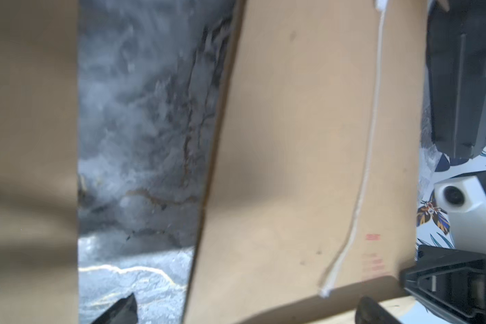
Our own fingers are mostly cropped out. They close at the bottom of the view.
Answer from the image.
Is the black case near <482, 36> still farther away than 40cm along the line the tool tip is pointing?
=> No
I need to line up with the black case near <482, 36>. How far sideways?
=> Roughly 26.1cm right for the black case near <482, 36>.
